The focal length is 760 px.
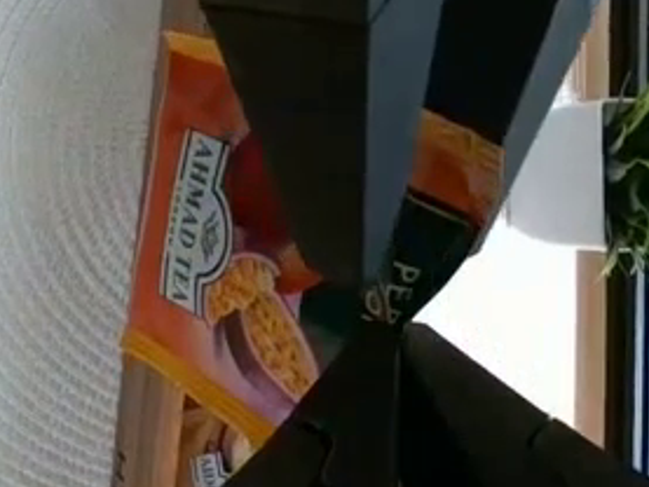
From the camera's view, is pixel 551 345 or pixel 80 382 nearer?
pixel 80 382

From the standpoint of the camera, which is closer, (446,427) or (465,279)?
(446,427)

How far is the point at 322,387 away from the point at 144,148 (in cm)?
22.7

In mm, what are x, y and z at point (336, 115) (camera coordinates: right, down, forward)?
(1, -14, 81)

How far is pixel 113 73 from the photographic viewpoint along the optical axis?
286mm

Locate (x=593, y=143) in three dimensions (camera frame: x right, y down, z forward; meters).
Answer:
(0.116, -0.043, 0.322)

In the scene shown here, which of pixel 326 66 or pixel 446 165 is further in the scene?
pixel 446 165

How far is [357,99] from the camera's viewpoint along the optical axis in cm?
7.8

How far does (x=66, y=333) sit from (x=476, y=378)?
0.226 m

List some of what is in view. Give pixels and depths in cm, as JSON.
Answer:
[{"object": "sachet", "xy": [270, 305], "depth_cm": 12.4}]

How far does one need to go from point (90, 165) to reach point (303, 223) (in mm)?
207

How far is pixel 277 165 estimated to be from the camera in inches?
3.65

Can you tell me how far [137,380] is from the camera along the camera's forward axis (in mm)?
275

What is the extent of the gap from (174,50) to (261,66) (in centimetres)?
5.1

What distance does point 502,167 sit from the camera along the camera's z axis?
0.100 metres

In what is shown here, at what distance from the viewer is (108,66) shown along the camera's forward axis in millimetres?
285

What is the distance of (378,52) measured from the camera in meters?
0.074

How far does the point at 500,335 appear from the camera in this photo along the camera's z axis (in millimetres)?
386
